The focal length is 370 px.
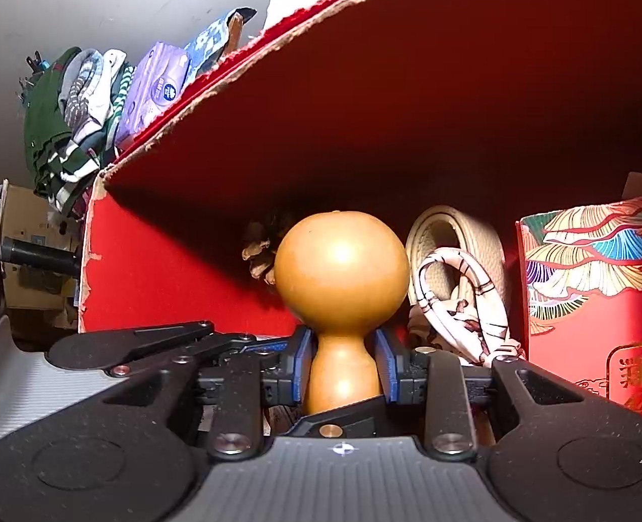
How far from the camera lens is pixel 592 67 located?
0.092 meters

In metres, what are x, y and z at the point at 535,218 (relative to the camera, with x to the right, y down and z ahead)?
(0.080, -0.015, 0.124)

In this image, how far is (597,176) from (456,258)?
91 mm

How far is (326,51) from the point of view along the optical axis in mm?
106

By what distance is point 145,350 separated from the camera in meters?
0.153

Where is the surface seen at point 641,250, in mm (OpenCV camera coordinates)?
(113, -2, 97)

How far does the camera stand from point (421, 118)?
0.139 metres

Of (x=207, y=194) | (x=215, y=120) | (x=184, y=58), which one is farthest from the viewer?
(x=184, y=58)

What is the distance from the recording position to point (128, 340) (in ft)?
0.512

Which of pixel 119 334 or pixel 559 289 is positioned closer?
pixel 559 289

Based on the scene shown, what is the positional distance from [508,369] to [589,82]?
0.352 feet

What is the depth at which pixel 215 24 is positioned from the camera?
1.563 feet

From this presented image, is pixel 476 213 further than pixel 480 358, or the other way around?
pixel 476 213

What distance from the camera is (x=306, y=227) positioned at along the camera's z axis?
0.138m

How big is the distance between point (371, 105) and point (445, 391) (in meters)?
0.106

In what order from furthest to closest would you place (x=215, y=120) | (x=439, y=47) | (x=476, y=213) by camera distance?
(x=476, y=213) > (x=215, y=120) > (x=439, y=47)

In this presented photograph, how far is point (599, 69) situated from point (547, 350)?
0.104 m

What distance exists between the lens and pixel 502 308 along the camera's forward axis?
0.130 meters

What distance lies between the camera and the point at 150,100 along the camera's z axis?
0.461 meters

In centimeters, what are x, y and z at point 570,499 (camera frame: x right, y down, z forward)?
(3.5, 3.6, 3.7)

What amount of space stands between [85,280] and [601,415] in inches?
9.33

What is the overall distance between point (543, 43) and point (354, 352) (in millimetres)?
122

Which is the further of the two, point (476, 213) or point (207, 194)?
point (207, 194)
